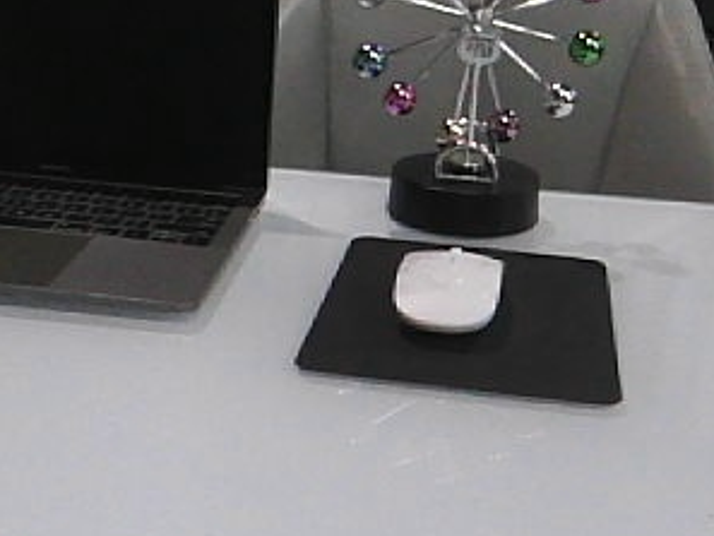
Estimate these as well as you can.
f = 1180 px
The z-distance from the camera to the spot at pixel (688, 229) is 830 millimeters.
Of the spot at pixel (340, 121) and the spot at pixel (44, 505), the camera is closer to the spot at pixel (44, 505).
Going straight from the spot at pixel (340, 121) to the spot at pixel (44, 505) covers 626 millimeters.
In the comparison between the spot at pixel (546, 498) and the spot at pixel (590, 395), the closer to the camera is the spot at pixel (546, 498).
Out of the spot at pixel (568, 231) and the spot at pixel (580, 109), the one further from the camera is the spot at pixel (580, 109).
